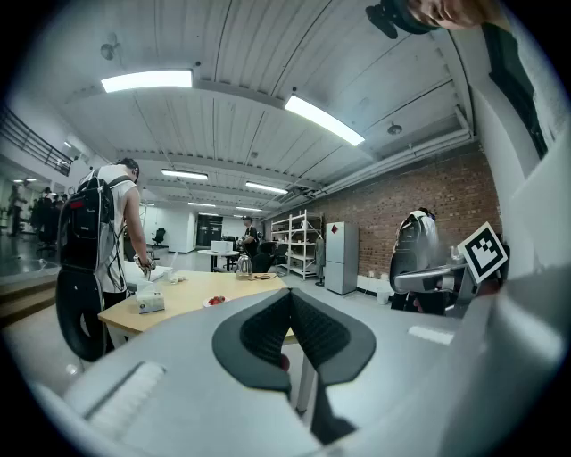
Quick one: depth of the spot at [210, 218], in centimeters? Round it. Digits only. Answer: 484
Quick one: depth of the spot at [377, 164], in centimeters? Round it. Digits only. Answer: 218
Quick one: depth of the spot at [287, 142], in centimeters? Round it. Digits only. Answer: 225
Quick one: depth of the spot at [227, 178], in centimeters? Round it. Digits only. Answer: 371
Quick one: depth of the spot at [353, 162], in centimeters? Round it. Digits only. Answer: 274
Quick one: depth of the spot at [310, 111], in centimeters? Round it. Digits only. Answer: 121
